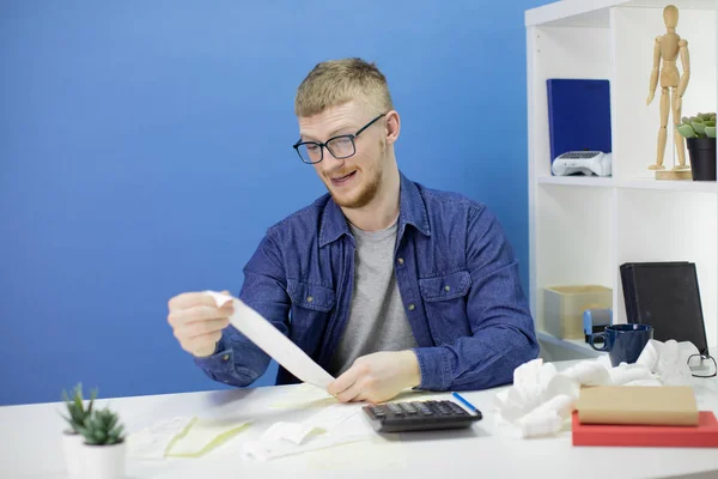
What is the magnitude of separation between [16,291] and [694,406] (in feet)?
5.84

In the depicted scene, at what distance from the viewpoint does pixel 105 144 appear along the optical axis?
2451 millimetres

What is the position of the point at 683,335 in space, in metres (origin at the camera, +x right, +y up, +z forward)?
(0.78, -0.23, 2.16)

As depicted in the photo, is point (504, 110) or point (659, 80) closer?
point (659, 80)

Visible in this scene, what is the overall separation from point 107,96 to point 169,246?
0.44 meters

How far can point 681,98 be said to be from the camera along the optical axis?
217 centimetres

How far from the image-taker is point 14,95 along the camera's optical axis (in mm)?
2381

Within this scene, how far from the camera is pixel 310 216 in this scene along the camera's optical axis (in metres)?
2.11

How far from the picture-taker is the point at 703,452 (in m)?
1.33

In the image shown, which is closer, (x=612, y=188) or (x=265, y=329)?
(x=265, y=329)

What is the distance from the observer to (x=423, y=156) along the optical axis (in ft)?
8.89

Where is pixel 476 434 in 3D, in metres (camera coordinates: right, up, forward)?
(0.19, -0.31, 1.42)

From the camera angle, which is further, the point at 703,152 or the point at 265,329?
the point at 703,152

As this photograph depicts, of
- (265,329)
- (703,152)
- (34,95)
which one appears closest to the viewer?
(265,329)

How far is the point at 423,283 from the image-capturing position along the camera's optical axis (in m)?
2.05

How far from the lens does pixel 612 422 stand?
139 cm

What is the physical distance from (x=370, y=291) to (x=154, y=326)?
78cm

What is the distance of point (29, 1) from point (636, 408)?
1.86 m

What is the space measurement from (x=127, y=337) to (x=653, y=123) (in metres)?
1.53

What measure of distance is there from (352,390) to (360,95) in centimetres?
73

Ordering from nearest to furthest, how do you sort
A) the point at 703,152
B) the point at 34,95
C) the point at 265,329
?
the point at 265,329 → the point at 703,152 → the point at 34,95

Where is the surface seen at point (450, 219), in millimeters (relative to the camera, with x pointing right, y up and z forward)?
(212, 46, 2090)

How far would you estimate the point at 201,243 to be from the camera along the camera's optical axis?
8.38ft
